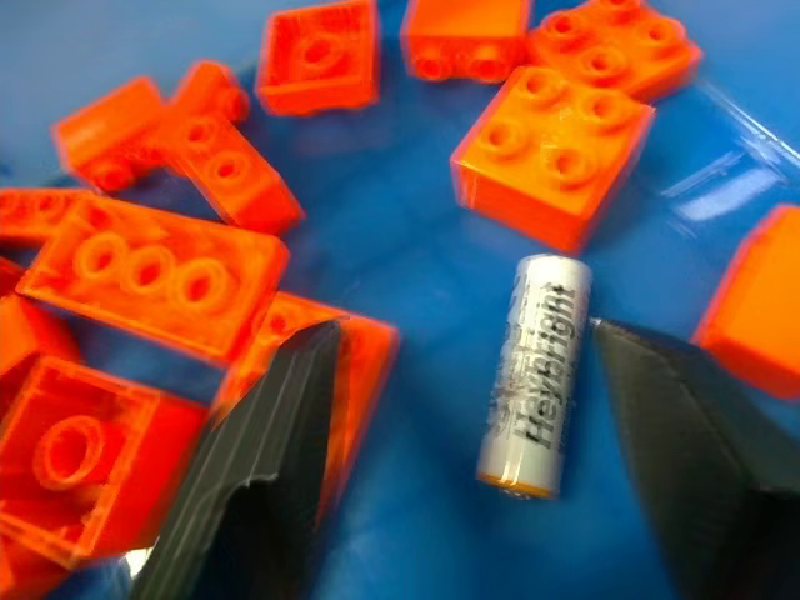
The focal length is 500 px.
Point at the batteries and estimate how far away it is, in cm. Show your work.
Pixel: (534, 371)
Edges: (515, 493), (555, 255)
Size in the image = sqrt((555 - 515)^2 + (493 - 255)^2) = 241 px
Real size ≈ 5.0 cm
Distance = focal length * real size / size in the image = 500 * 5.0 / 241 = 10.4 cm
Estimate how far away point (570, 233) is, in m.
0.11
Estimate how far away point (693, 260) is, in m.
0.11
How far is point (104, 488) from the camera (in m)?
0.10
